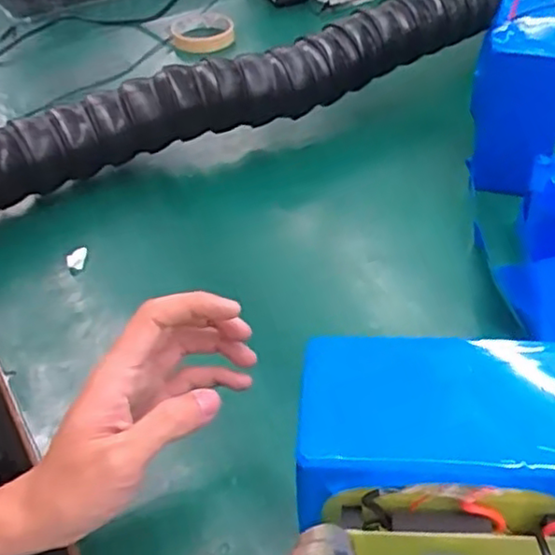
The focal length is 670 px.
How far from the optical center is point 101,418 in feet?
1.120

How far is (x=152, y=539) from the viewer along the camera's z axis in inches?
16.63

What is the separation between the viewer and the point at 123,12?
0.991 metres

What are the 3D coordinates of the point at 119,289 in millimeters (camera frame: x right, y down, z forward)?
(-132, 10, 569)

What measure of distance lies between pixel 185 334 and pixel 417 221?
297mm

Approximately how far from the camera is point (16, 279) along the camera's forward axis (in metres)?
0.600

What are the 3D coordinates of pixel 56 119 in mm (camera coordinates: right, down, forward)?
(-206, -148, 639)

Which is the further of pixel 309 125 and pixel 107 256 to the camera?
pixel 309 125

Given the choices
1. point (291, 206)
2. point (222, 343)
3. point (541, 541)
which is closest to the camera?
point (541, 541)

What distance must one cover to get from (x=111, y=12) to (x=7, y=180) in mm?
471

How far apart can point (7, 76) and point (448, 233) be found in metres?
0.614

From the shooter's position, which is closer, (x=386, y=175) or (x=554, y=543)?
(x=554, y=543)

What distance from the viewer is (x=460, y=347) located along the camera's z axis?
31.6 cm

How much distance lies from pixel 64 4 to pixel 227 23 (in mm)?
282

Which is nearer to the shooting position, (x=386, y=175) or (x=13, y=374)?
(x=13, y=374)

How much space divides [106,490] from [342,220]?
0.356 meters

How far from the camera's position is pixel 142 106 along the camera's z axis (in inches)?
26.63

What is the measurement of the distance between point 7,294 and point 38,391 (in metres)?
0.124

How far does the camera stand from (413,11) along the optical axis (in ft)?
2.304

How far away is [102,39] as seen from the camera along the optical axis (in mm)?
937

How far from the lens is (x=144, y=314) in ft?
1.166

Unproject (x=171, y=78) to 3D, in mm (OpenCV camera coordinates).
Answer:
(-104, -196, 666)

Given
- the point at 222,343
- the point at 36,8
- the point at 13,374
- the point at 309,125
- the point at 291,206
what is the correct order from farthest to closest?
the point at 36,8 > the point at 309,125 > the point at 291,206 > the point at 13,374 > the point at 222,343
